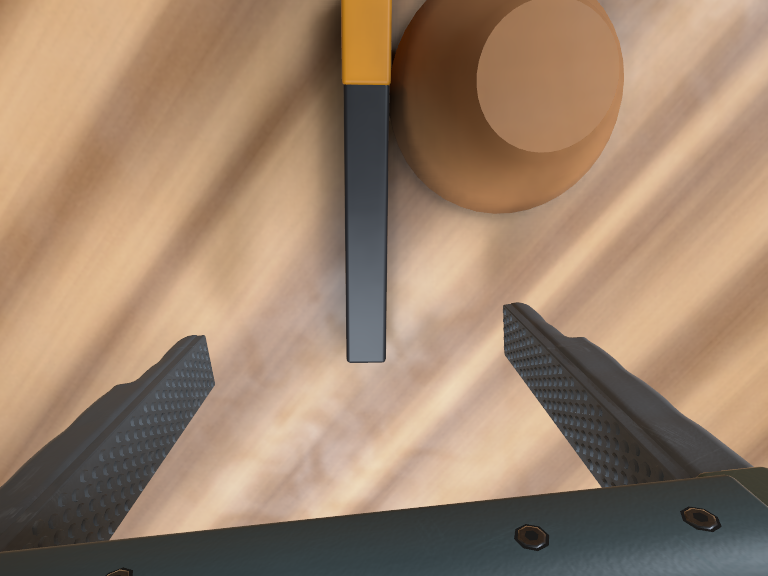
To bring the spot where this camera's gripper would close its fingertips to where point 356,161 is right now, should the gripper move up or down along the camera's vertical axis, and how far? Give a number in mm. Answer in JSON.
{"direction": "up", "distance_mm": 81}

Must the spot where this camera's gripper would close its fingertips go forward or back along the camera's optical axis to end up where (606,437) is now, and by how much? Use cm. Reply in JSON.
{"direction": "back", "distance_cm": 8.9}

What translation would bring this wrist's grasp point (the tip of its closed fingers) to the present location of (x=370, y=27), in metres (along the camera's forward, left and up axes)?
(-0.012, -0.006, 0.133)

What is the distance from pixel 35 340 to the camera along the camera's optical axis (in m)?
0.25

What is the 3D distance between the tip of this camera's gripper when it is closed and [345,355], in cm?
5.4

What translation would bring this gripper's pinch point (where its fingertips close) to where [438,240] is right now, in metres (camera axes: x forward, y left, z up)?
(0.037, -0.040, 0.050)

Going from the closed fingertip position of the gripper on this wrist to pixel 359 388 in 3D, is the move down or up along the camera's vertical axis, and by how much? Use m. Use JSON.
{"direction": "down", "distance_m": 0.032}

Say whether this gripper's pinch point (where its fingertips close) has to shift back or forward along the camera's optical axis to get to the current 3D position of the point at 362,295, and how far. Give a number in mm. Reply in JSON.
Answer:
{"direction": "forward", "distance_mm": 20}

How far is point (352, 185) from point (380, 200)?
0.047 ft

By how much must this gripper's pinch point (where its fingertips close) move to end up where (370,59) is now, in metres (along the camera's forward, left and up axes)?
(-0.009, -0.006, 0.121)

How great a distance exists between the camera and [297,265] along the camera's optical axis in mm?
244

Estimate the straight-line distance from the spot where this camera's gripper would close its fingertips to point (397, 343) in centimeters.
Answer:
5.5

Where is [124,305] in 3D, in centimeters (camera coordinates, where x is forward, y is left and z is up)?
(24.6, 13.6, -0.9)

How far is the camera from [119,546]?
2.83 inches

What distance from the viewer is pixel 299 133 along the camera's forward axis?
8.92 inches

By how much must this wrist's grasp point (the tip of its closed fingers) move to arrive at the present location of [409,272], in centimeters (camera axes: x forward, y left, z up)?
(4.1, -2.5, 3.3)

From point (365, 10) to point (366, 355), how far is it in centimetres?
15.4

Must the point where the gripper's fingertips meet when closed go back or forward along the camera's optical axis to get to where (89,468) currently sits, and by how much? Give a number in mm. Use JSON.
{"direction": "back", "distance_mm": 90}

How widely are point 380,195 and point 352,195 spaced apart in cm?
1.3

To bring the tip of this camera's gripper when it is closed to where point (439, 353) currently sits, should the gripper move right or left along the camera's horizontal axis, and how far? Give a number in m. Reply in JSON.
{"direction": "right", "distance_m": 0.042}
